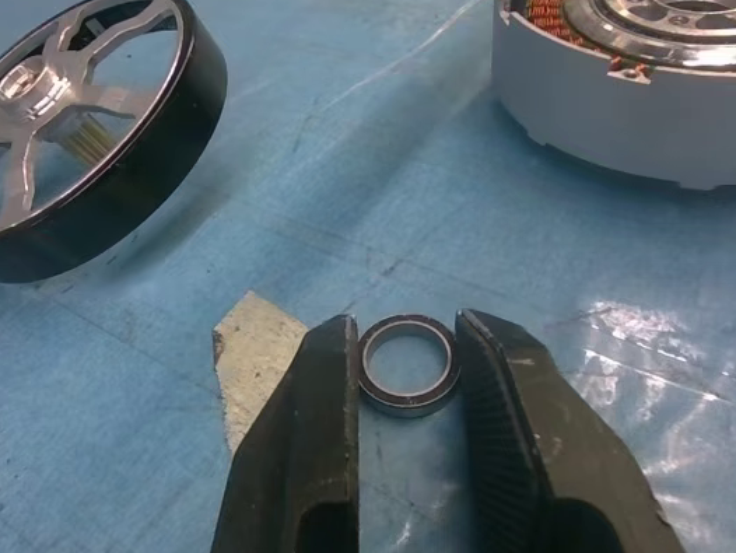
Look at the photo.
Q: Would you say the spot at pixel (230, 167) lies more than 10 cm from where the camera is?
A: Yes
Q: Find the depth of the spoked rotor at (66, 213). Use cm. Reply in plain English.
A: The spoked rotor at (66, 213) appears at a camera distance of 10.9 cm.
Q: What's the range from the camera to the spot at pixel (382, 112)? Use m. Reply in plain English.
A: Along the camera's viewing axis, the spot at pixel (382, 112) is 0.158 m out.
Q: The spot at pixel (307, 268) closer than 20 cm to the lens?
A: Yes
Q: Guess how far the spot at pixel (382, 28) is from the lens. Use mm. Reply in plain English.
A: The depth of the spot at pixel (382, 28) is 195 mm.
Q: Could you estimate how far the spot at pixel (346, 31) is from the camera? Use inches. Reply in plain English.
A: The distance from the camera to the spot at pixel (346, 31) is 7.7 in.
